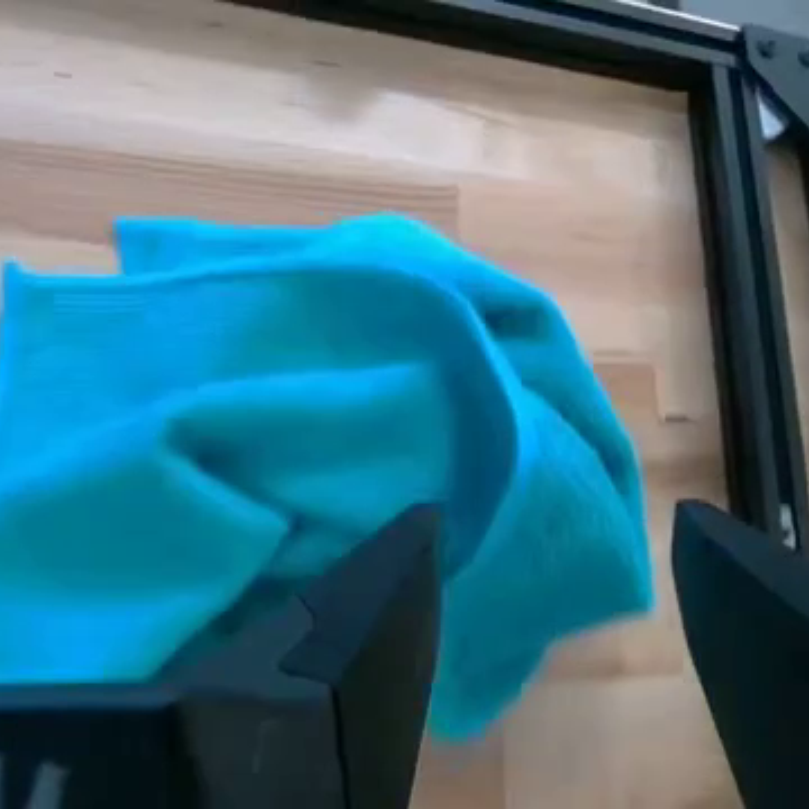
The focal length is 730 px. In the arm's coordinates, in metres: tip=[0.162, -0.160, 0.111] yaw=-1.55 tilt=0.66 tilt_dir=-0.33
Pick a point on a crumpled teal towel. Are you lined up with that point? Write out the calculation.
Crumpled teal towel: pixel (284, 495)
Spot straight below the gripper: (417, 564)
Gap right in the picture ≈ -0.042 m
Gap up in the picture ≈ 0.016 m
Picture right, in the arm's axes = (cos(yaw), sin(yaw)) = (cos(-1.55), sin(-1.55)) = (0.021, -1.000)
Picture up, in the arm's axes = (-sin(yaw), cos(yaw)) = (1.000, 0.021)
Move = gap right * picture right + gap up * picture up = -0.042 * (0.021, -1.000) + 0.016 * (1.000, 0.021) = (0.015, 0.042) m
Target = tip + move = (0.162, -0.160) + (0.015, 0.042) = (0.177, -0.118) m
Length of the move = sqrt(0.015^2 + 0.042^2) = 0.045 m
Lined up (within 0.02 m)? 0.045 >= 0.02, so no
